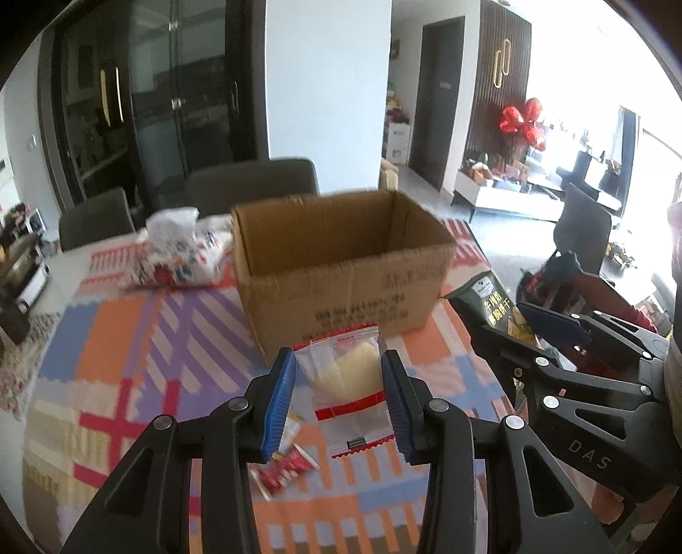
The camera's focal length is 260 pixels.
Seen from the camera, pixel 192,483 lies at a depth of 19.6 cm.
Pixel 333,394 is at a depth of 11.5 cm.
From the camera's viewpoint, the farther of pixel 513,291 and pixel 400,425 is pixel 513,291.
